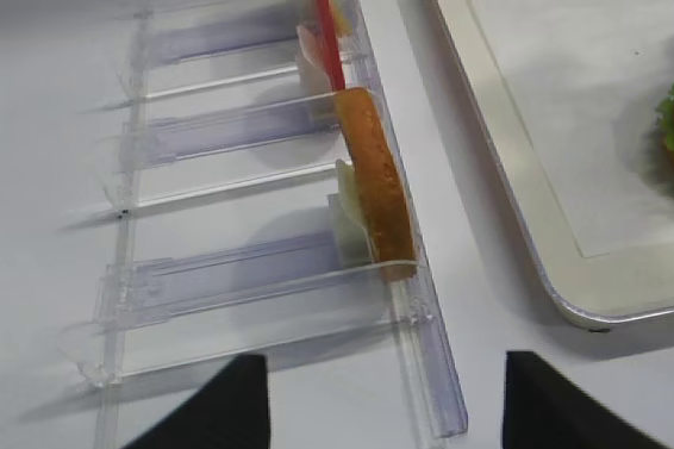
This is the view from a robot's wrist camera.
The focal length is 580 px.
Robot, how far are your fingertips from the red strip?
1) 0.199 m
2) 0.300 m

2)

